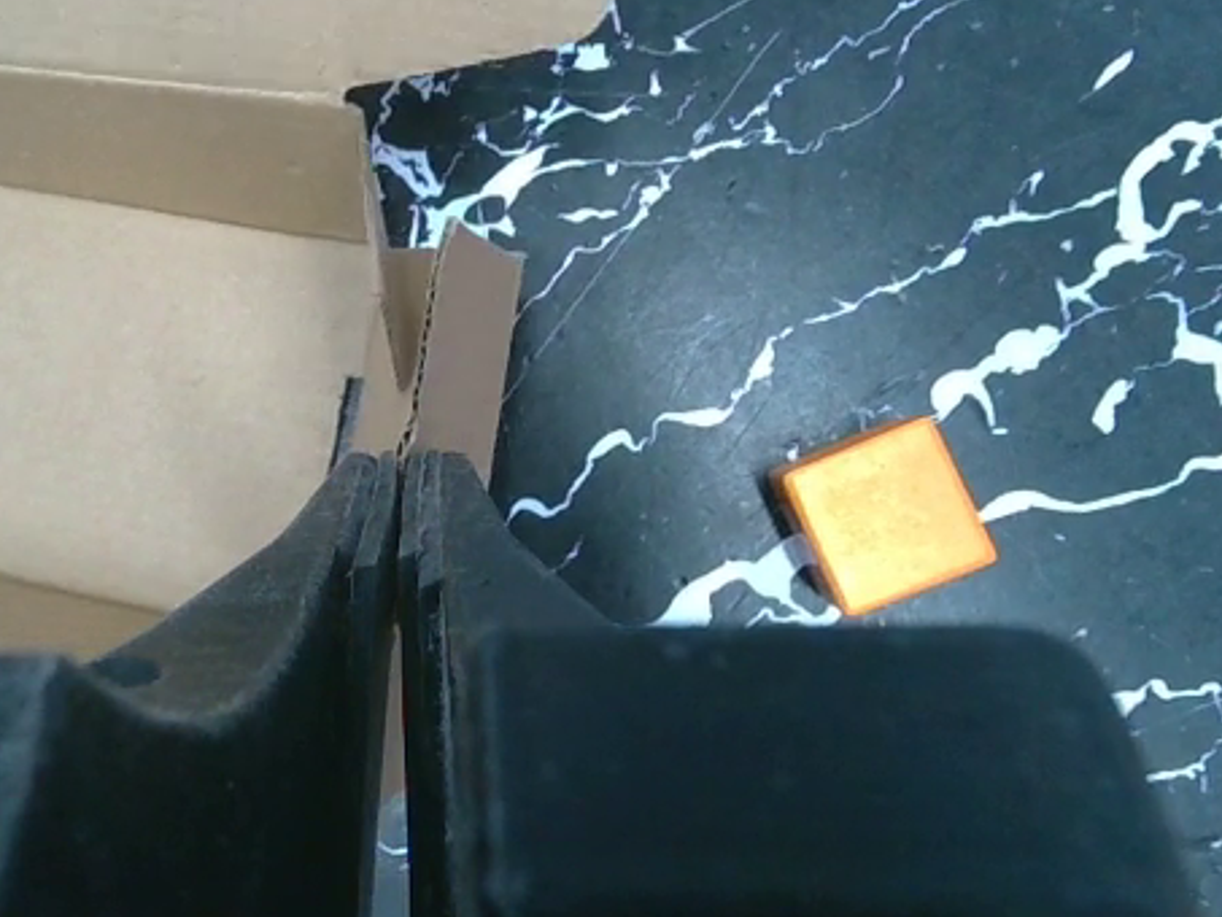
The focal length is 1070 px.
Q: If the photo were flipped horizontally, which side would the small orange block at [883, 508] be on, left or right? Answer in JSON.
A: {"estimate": "left"}
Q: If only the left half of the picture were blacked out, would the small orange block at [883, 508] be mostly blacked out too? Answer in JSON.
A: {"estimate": "no"}
